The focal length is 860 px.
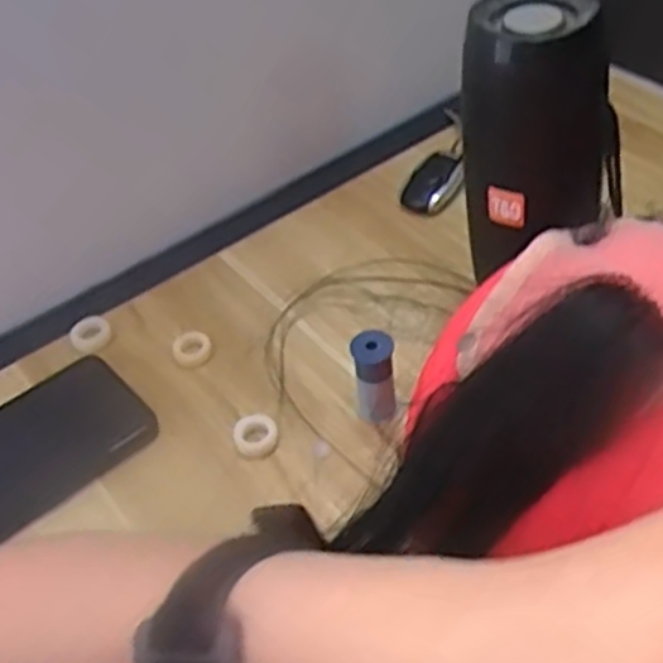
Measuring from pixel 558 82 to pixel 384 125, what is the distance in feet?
0.80

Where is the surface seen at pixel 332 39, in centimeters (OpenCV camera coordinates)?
(0.1, -17.7, 52.0)

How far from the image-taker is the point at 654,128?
529mm

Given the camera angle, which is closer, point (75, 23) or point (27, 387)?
point (75, 23)

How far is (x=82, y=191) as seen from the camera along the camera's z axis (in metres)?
0.44

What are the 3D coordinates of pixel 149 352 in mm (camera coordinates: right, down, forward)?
(-106, 12, 509)

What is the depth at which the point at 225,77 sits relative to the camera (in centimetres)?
46.0

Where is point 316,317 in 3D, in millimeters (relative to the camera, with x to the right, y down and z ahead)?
(-9, -8, 522)

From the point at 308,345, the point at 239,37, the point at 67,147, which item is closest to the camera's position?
the point at 67,147

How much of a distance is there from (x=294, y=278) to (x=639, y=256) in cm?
24.2

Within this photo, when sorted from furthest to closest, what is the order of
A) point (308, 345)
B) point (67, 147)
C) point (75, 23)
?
point (308, 345), point (67, 147), point (75, 23)

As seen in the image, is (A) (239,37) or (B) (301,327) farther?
(B) (301,327)

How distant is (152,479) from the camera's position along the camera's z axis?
1.486 feet

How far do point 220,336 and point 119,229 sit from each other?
0.09m

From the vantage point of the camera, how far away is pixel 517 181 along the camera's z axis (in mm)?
423

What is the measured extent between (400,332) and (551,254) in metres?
0.16

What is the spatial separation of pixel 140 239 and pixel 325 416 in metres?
0.17

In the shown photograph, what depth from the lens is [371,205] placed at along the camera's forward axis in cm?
58.2

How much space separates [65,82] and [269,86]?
7.25 inches

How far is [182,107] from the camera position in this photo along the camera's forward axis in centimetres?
44.7

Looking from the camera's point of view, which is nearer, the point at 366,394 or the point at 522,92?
the point at 522,92

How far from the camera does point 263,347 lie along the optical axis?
1.651 ft

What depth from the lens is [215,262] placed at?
55.6cm
